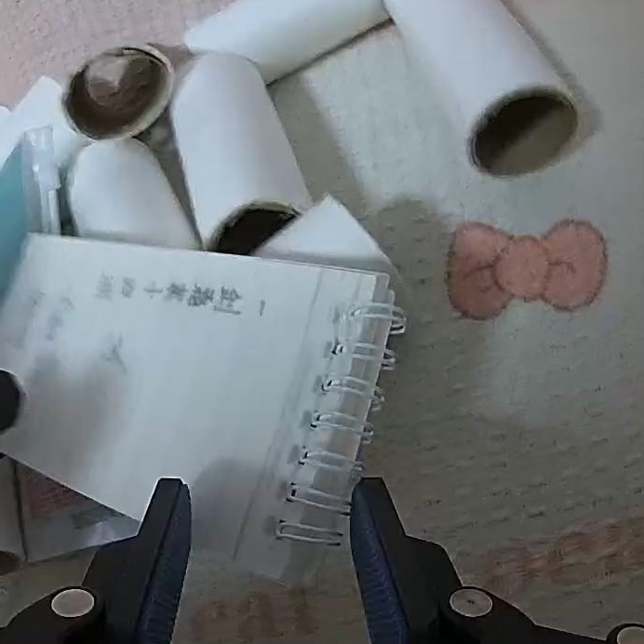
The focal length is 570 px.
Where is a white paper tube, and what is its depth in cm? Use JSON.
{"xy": [497, 87], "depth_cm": 15.2}
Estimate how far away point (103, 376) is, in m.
0.156
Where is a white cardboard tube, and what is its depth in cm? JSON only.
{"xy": [244, 179], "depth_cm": 17.4}
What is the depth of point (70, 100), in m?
0.203
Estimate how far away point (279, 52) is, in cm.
21.9
